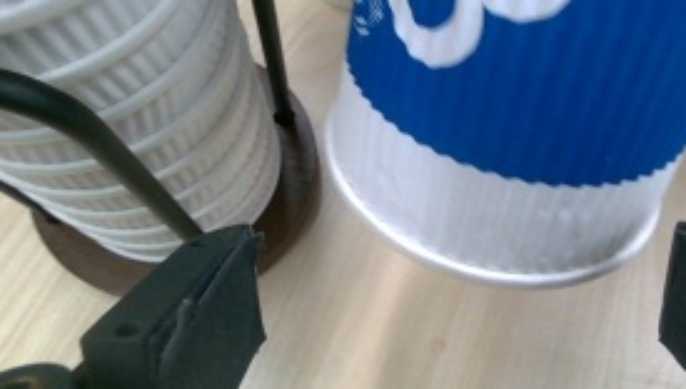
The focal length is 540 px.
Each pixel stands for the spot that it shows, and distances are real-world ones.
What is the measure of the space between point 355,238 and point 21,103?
13.8cm

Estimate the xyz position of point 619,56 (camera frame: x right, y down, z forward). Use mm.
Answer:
(36, -18, 68)

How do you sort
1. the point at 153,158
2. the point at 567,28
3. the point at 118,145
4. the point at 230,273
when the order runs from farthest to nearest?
the point at 153,158 > the point at 118,145 > the point at 230,273 > the point at 567,28

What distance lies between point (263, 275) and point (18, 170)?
97 mm

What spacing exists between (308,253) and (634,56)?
0.162 meters

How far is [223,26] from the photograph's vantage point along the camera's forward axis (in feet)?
0.452

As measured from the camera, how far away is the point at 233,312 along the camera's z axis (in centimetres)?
8.7

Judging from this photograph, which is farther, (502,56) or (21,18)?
(21,18)

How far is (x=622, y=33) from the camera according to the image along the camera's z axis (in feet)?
0.217

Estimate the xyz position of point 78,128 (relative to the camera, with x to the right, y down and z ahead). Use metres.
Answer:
(-0.048, -0.012, 0.106)

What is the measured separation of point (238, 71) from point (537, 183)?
0.098m

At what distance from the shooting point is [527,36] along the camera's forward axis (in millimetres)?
69

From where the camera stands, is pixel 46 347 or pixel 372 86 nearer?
pixel 372 86

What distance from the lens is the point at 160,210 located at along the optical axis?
0.482ft

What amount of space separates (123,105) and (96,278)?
0.106 metres

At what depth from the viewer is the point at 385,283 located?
0.211m

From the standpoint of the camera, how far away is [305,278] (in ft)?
0.696

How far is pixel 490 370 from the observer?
0.643ft

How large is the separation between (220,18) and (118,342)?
9.4 cm

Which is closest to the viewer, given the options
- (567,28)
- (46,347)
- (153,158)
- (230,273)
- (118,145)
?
(567,28)

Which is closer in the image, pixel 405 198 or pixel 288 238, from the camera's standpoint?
pixel 405 198

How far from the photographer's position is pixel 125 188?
0.132 metres

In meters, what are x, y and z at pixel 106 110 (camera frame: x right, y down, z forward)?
(-0.048, -0.017, 0.118)
